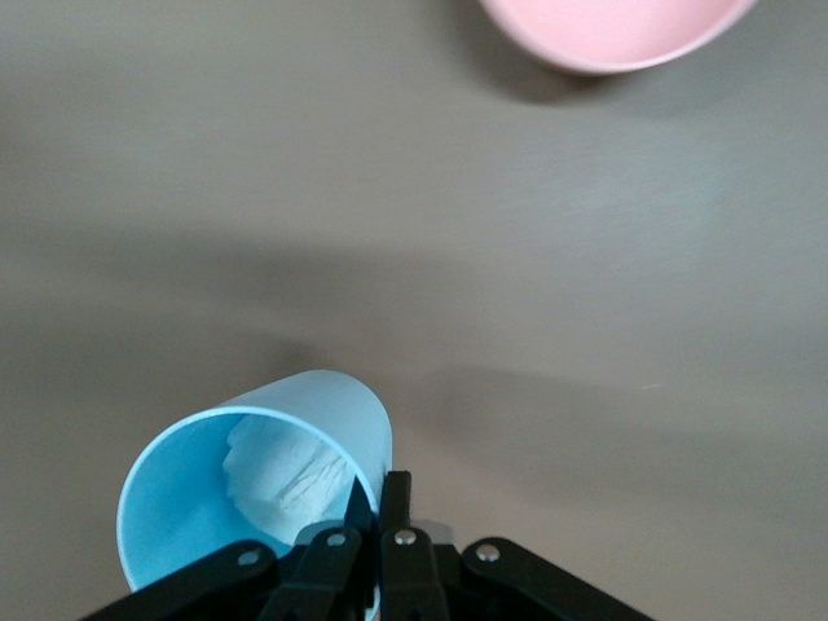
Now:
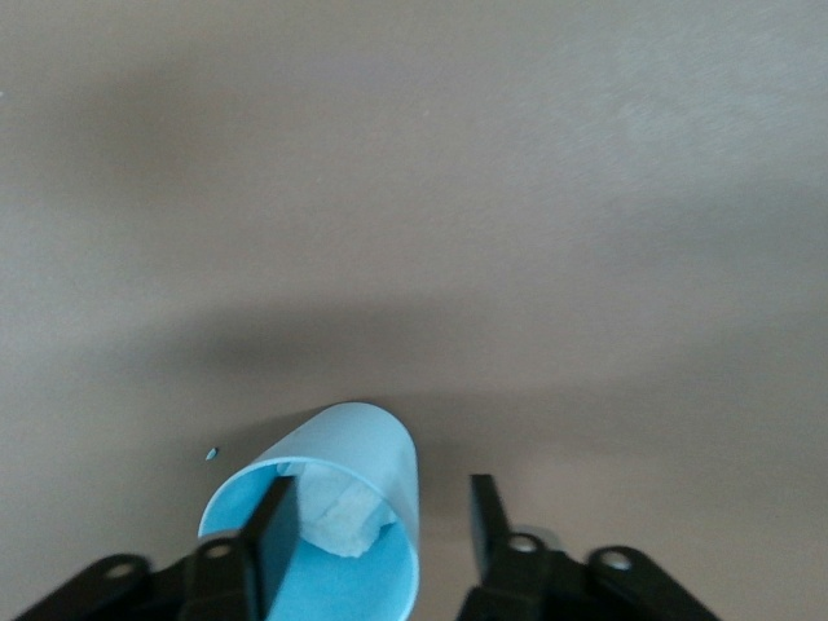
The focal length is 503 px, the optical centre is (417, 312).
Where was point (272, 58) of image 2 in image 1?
out of view
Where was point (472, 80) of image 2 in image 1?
[115, 166]
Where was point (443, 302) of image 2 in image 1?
[60, 303]
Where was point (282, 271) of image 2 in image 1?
out of view
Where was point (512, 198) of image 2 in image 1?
[121, 253]
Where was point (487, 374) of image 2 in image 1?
[77, 362]
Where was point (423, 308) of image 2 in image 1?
[46, 302]
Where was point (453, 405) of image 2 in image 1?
[49, 374]
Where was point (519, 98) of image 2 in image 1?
[141, 191]
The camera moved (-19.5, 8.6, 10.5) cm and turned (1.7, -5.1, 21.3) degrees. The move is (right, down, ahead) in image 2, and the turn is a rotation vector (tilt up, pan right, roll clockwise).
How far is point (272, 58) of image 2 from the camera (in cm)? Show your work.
Same point in image 1: out of view, so can't triangulate
Estimated depth ≈ 21.7 cm
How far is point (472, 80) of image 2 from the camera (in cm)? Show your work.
Same point in image 1: (115, 166)
Lens distortion: small
With the camera's turn undone = (115, 166) rotated by (-1.7, 5.1, -21.3) degrees = (146, 293)
Parallax in x = 146 − 472 = -326 px
Pixels from centre = 146 − 417 = -271 px
Depth = (focal length × move right − pixels from centre × move ahead) / parallax = (503 × (-19.5) − (-271) × 10.5) / (-326) = (-9808.5 − (-2845.5)) / (-326) = -6963 / (-326) = 21.4 cm
